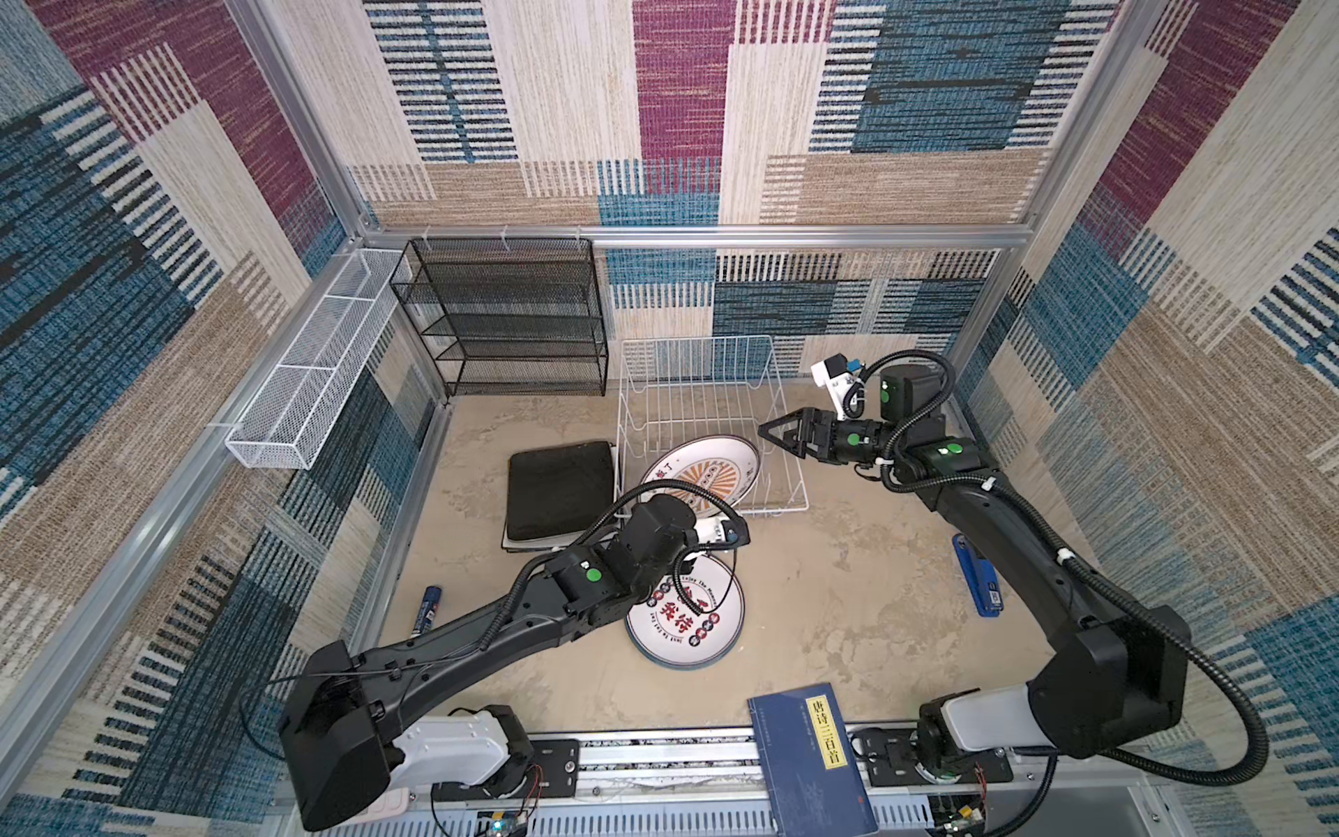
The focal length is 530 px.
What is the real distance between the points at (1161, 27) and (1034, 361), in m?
0.49
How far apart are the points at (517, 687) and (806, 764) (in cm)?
44.3
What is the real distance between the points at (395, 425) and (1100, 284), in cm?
126.7
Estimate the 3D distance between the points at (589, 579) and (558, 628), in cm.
5.7
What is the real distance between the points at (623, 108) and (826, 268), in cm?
48.1
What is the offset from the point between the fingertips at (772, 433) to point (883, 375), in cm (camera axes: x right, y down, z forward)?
10.8, -6.9, -13.7
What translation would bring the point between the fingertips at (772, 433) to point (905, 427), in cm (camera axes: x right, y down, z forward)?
12.2, -0.6, -16.6
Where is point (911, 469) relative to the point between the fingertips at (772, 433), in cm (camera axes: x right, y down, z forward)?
11.9, 4.0, -18.7
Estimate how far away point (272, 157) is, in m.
0.76
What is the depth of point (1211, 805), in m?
0.68
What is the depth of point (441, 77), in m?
0.77
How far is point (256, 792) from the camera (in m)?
0.71
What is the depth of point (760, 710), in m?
0.79
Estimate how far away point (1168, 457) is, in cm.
71.0
